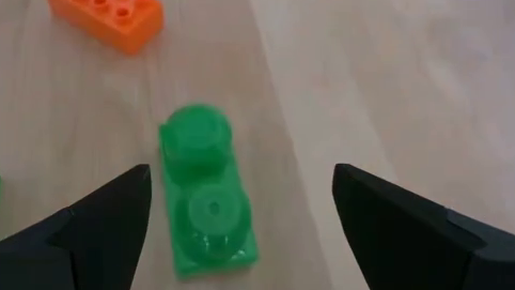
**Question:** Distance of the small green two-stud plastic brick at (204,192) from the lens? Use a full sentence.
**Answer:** The small green two-stud plastic brick at (204,192) sits 12 cm from the camera.

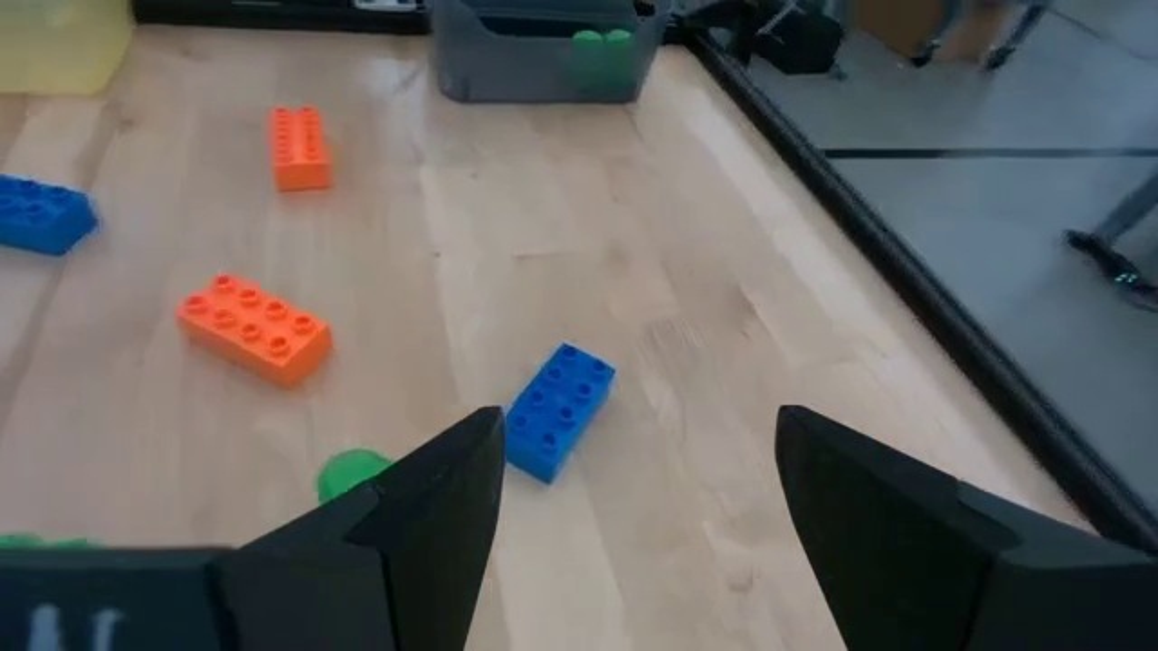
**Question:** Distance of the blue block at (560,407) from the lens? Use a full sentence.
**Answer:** The blue block at (560,407) sits 26 cm from the camera.

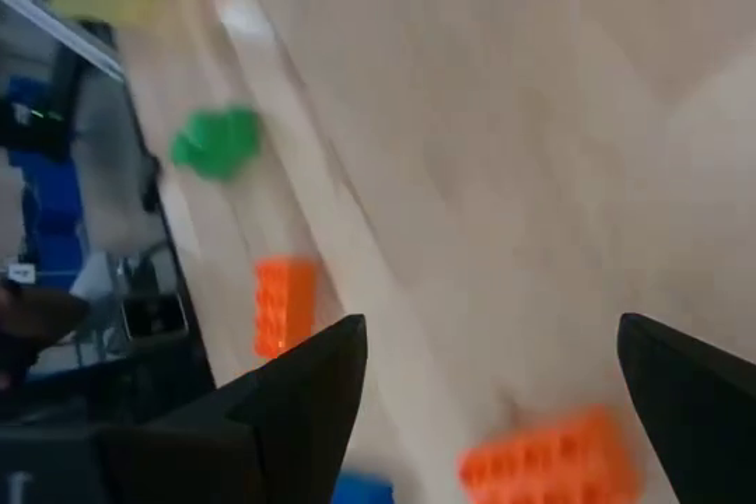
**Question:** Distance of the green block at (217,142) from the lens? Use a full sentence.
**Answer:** The green block at (217,142) sits 30 cm from the camera.

